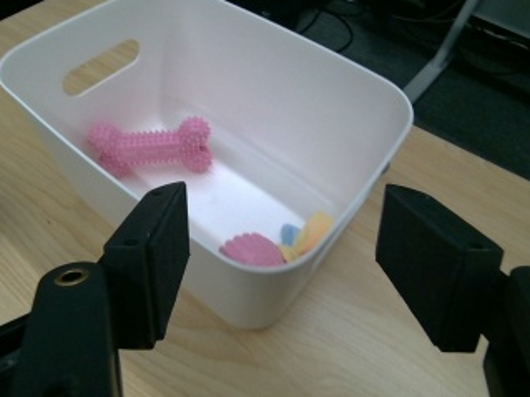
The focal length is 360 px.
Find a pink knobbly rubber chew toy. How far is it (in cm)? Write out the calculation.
Position in the image: (130, 150)
Opposite edges: (99, 151), (207, 143)
Apparent size = √((207 - 99)² + (151 - 143)²) = 108 px
True size ≈ 10.3 cm
Distance from the camera = focal length × true size / apparent size = 360 × 10.3 / 108 = 34.3 cm
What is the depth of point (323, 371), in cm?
28.5
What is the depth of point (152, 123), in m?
0.410
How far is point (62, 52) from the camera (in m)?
0.288
